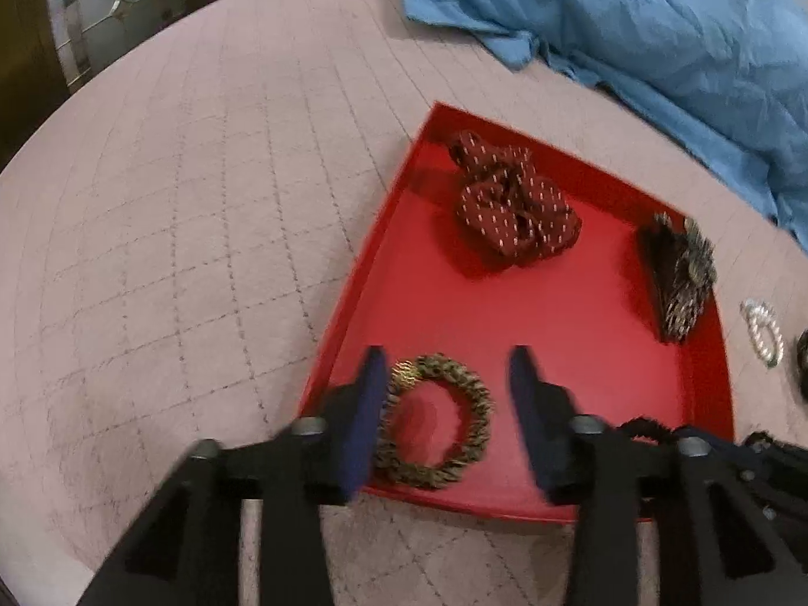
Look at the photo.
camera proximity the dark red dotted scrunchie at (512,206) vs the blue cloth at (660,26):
the dark red dotted scrunchie
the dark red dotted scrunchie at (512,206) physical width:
9.1 cm
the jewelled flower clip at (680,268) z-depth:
20.7 cm
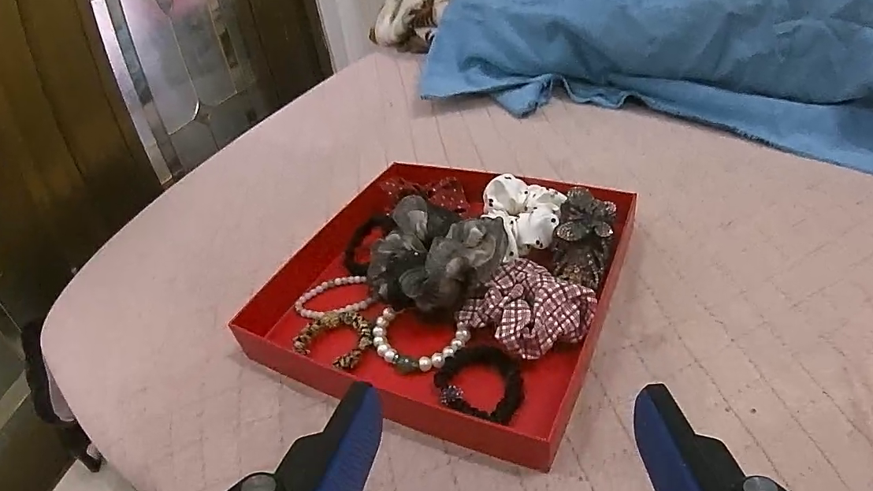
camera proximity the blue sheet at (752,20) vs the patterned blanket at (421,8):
the blue sheet
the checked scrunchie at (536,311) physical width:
6.9 cm
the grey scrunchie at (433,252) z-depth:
29.8 cm
